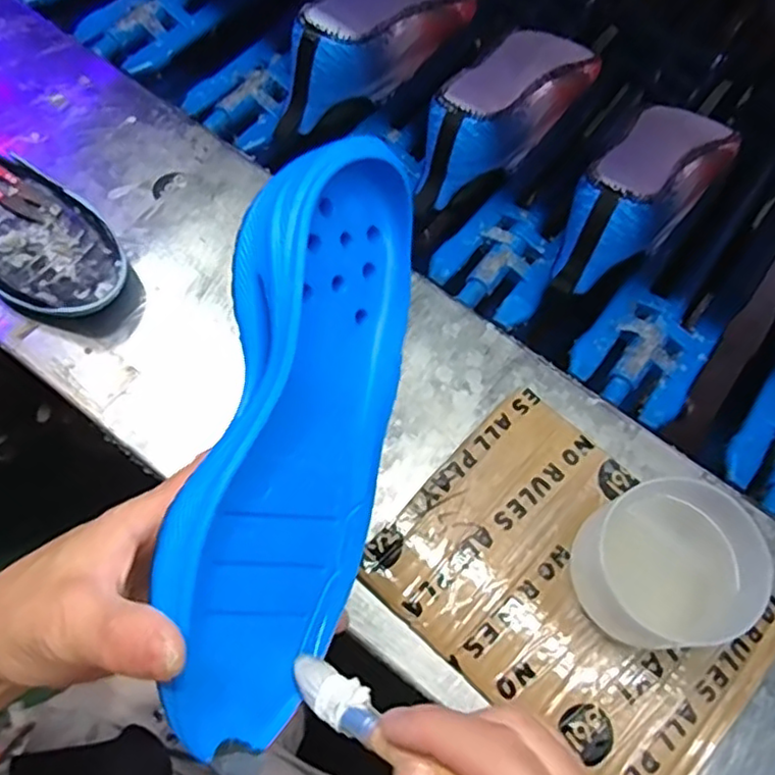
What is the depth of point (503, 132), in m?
0.535
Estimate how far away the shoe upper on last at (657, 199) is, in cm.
53.5
